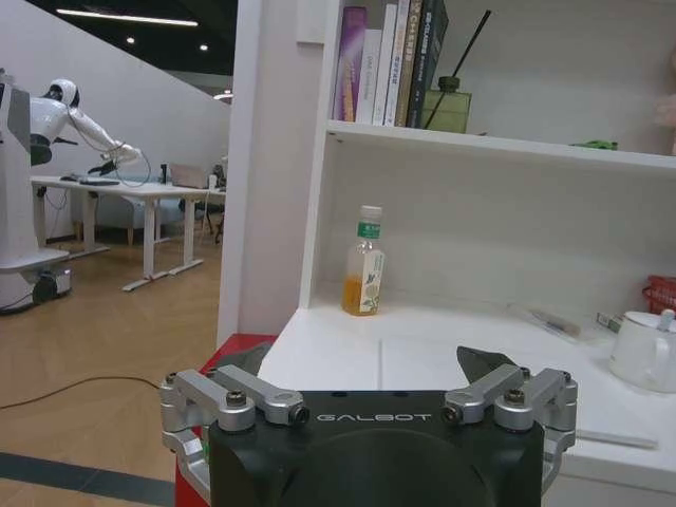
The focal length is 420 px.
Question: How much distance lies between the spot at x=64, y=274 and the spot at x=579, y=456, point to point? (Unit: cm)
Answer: 314.1cm.

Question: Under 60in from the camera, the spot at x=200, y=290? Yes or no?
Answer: No.

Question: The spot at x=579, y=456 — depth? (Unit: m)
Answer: 0.420m.

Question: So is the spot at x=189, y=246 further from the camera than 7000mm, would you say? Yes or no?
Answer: No.

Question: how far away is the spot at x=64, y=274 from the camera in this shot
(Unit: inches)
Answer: 109.0in.

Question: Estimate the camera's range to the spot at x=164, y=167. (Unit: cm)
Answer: 454.5cm.

